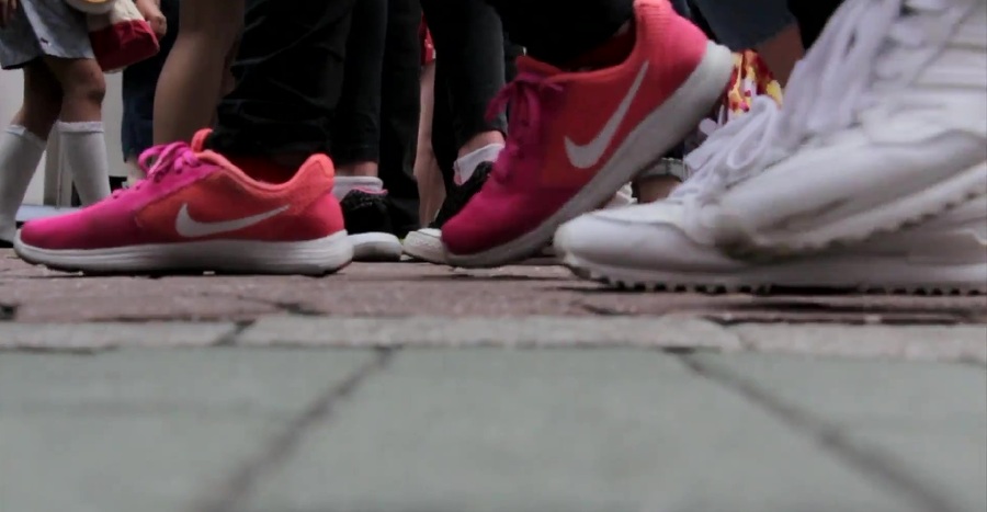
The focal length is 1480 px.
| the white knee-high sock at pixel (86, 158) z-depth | 7 ft. |
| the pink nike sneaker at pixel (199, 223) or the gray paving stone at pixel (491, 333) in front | The gray paving stone. |
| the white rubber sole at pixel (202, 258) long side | 1 ft. |
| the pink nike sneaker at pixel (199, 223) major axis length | 1 ft. |
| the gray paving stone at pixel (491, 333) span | 1 ft. |
